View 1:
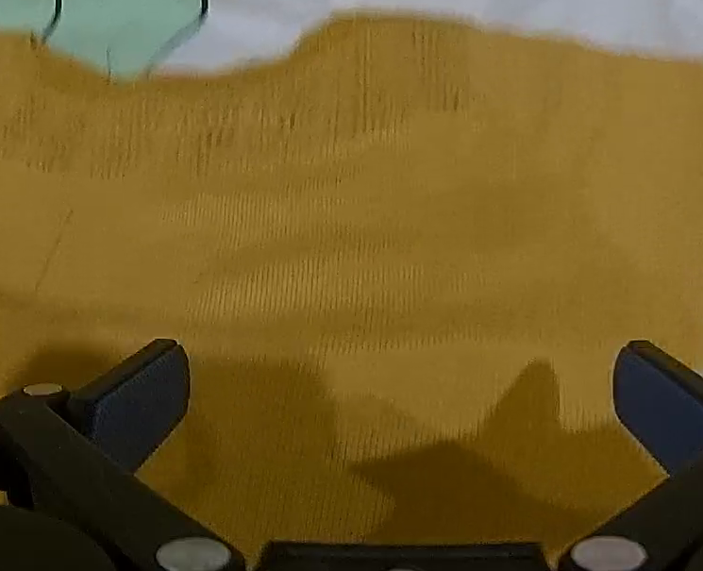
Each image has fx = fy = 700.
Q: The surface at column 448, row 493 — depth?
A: About 0.168 m
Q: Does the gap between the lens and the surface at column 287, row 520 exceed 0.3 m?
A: No
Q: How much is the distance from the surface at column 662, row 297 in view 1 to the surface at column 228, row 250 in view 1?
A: About 0.131 m
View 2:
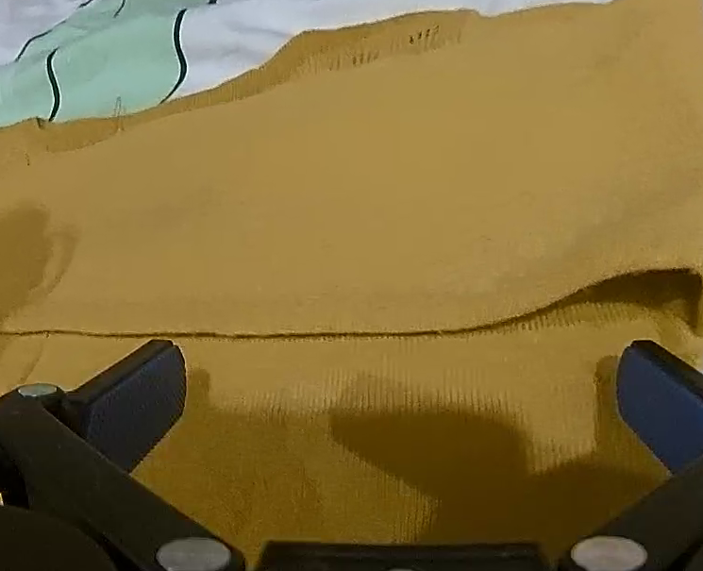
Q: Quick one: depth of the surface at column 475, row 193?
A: About 0.193 m
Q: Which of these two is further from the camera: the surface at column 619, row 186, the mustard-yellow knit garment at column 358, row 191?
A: The mustard-yellow knit garment at column 358, row 191
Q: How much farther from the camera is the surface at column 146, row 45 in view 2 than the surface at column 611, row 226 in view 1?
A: 0.120 m
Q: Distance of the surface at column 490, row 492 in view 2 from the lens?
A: About 0.145 m
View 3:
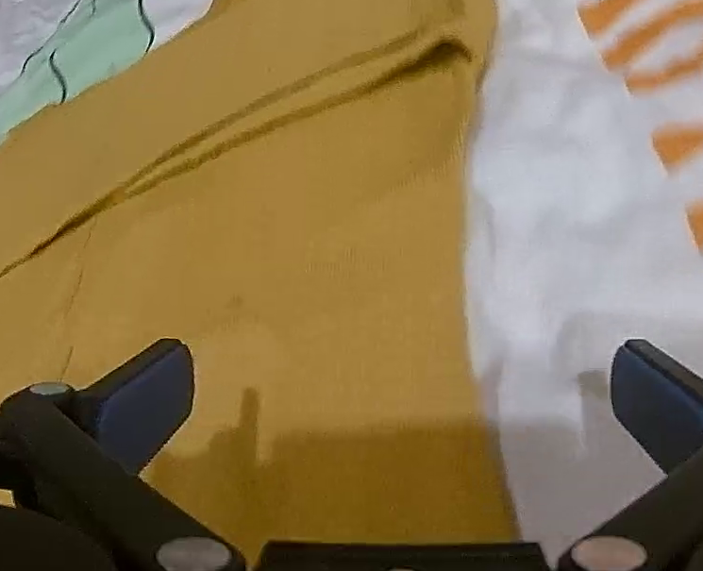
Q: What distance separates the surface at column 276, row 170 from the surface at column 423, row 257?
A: About 0.087 m
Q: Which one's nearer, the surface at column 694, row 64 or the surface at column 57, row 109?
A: The surface at column 694, row 64
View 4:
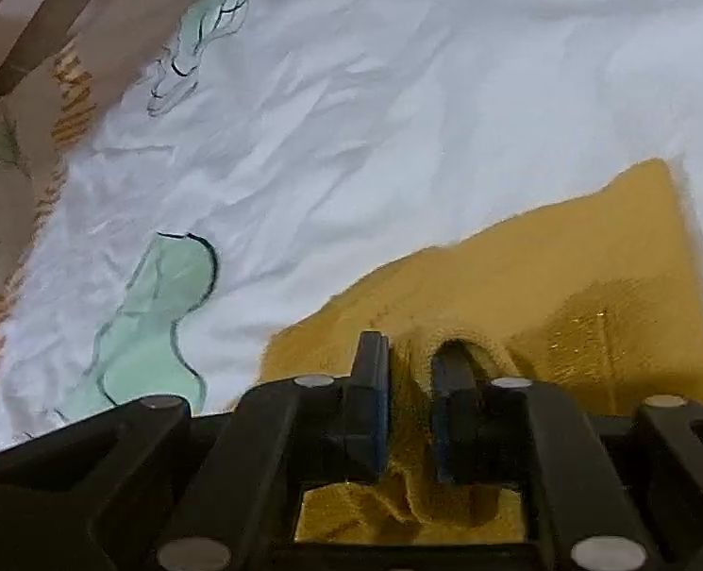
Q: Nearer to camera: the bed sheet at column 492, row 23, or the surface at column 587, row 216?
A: The surface at column 587, row 216
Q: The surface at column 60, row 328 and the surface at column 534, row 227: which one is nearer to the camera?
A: The surface at column 534, row 227
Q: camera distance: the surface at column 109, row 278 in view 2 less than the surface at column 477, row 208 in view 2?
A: No
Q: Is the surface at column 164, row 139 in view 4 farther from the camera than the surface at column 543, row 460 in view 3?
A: Yes
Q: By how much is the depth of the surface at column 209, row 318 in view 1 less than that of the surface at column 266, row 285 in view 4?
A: 0.089 m
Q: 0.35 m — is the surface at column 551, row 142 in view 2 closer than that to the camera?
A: Yes
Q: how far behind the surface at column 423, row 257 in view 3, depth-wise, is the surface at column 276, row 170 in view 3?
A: About 0.059 m
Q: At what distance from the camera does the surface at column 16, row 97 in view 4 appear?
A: About 1.154 m
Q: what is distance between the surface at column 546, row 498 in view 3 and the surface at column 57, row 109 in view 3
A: About 0.426 m
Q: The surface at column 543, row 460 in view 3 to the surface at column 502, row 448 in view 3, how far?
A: About 0.012 m
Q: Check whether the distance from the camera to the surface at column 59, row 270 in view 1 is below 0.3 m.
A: Yes
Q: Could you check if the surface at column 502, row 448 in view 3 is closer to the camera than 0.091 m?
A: No
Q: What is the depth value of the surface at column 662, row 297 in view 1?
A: About 0.192 m
